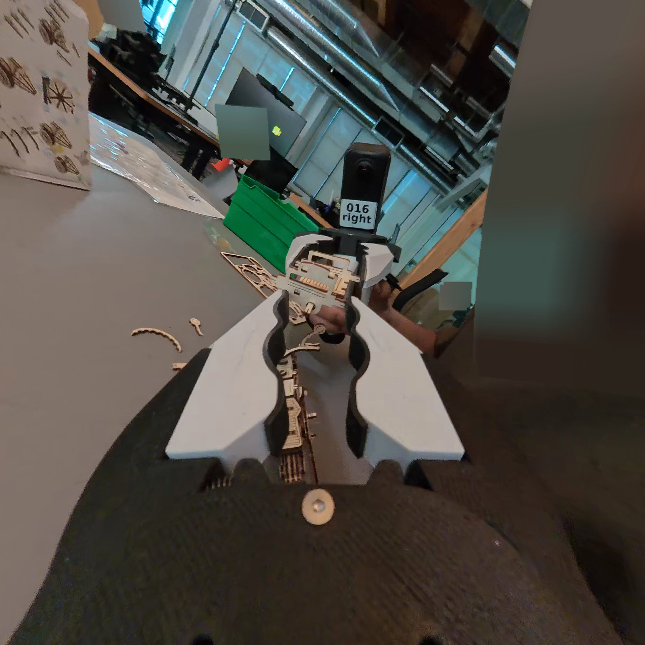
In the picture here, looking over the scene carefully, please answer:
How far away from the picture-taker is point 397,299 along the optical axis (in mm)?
2334

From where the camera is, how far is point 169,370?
0.196 metres

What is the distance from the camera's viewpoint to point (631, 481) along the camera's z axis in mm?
141

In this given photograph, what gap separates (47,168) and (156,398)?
1.138 feet

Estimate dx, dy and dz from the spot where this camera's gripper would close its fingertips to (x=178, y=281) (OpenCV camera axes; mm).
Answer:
(-155, -30, 138)

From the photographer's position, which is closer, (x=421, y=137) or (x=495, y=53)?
(x=495, y=53)

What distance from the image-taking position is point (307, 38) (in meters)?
4.484

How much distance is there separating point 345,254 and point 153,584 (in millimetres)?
260

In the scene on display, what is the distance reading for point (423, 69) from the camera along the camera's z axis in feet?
12.229

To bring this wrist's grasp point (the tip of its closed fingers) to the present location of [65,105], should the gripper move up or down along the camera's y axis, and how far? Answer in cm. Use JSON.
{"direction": "up", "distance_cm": 20.3}

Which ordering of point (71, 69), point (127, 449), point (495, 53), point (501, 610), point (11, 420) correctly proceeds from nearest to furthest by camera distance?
point (501, 610)
point (127, 449)
point (11, 420)
point (71, 69)
point (495, 53)

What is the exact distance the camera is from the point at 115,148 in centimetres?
47.5

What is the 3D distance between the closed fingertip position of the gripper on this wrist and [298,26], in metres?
6.409

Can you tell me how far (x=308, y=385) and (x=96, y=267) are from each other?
0.220 metres

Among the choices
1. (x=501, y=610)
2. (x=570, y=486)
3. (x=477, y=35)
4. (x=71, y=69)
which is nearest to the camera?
(x=501, y=610)

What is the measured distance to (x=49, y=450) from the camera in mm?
122

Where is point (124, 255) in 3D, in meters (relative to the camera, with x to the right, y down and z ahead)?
(-0.194, -0.066, 0.265)

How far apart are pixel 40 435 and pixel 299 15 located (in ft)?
20.802

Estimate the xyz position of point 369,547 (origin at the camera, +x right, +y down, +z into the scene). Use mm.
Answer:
(8, 38, 45)

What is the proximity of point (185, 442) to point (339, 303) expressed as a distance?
108 mm

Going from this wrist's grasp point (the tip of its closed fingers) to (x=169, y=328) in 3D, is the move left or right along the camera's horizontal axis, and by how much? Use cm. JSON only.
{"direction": "left", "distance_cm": 12.9}

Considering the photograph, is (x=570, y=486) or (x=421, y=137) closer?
(x=570, y=486)

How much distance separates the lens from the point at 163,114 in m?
1.968

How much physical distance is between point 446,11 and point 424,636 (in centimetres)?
492.6

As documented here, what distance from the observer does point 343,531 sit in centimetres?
4.7

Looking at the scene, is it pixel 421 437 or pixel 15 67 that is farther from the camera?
pixel 15 67

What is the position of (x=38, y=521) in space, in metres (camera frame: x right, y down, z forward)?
(-0.109, 0.077, 0.104)
